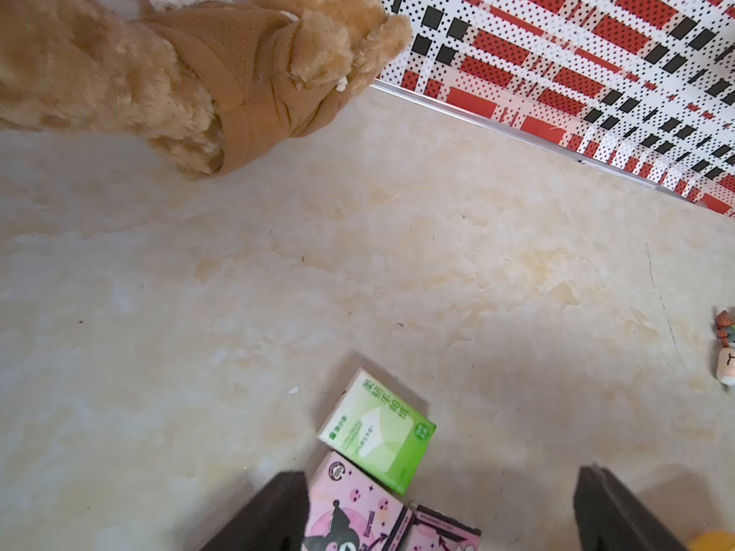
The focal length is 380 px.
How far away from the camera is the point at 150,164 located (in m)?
0.343

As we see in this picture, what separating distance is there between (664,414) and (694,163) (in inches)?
15.66

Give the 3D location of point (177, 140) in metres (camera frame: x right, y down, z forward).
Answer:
(-0.126, -0.087, 0.291)

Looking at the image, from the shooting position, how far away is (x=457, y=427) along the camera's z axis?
31.8cm

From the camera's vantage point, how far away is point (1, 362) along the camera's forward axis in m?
0.276

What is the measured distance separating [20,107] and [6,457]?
0.607 feet

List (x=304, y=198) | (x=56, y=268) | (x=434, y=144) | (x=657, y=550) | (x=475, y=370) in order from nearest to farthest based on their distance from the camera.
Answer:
(x=657, y=550), (x=56, y=268), (x=475, y=370), (x=304, y=198), (x=434, y=144)

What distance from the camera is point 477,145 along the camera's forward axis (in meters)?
0.449

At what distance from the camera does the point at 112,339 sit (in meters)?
0.292

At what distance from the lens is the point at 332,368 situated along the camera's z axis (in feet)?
1.031

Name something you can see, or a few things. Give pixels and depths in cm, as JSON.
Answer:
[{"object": "pink packs", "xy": [349, 530], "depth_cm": 25.3}]

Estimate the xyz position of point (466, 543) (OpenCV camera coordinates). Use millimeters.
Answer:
(73, 181, 262)

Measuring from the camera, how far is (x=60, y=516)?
254mm

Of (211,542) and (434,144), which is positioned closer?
(211,542)

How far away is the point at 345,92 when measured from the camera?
339 mm

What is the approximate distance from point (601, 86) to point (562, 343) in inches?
12.63

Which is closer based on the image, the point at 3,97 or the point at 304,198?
the point at 3,97

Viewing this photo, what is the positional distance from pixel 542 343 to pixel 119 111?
37.1cm
